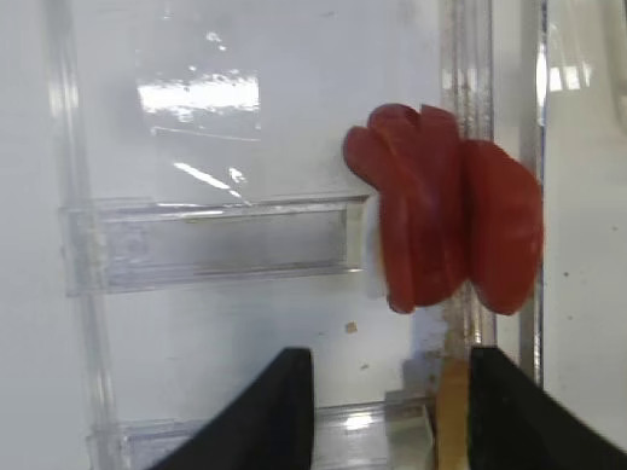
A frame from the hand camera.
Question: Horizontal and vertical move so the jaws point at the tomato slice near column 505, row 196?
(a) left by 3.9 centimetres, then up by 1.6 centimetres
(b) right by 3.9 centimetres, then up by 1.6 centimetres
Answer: (b)

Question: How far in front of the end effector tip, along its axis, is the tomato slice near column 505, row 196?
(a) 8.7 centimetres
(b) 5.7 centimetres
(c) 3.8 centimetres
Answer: (a)

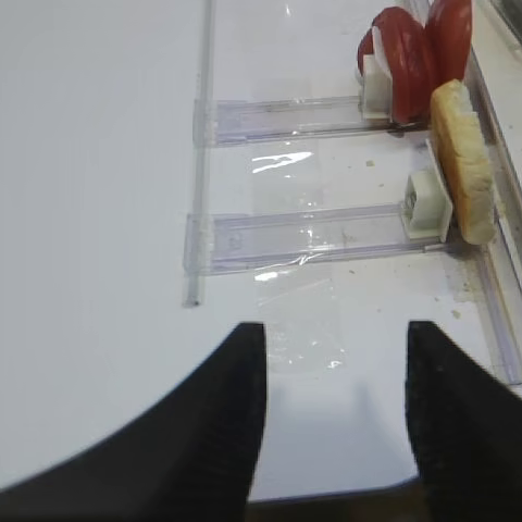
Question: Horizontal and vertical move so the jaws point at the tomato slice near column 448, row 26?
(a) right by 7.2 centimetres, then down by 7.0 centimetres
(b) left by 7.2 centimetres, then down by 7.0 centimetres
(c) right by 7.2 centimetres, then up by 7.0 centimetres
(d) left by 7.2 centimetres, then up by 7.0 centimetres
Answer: (c)

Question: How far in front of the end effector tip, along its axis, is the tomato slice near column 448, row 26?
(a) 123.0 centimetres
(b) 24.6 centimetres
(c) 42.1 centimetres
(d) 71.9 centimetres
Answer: (b)

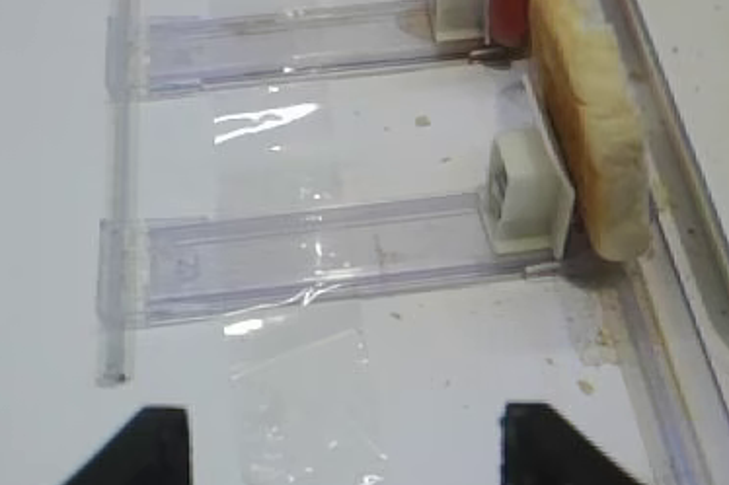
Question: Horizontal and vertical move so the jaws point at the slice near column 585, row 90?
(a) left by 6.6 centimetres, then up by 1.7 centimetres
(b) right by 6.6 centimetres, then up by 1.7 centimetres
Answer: (b)

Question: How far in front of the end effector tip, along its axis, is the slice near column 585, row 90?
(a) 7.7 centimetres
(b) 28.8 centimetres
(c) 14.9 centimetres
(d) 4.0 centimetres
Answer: (c)

